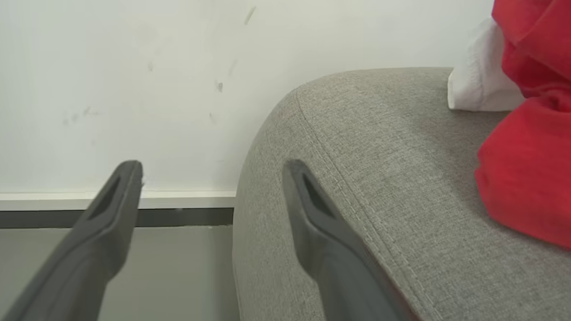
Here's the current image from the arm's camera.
Estimate, in the real 3D scene, the distance from the point at (x=419, y=74) to the large grey woven-fabric sofa seen at (x=376, y=199). Round it. Write numbers in words.
Sixteen centimetres.

Estimate how far from the lens the point at (x=278, y=210) is. Round it. Write numbers in words.
Twenty-five centimetres.

As seen in the photo, which lies farther from the camera: the large grey woven-fabric sofa seen at (x=376, y=199) or the point at (x=419, y=74)?
The point at (x=419, y=74).

What's the range from the camera to the point at (x=360, y=32)? Round it. Write numbers in words.
Forty-six centimetres.

I'm checking: the point at (x=5, y=207) further than 20 centimetres from the camera?
Yes.

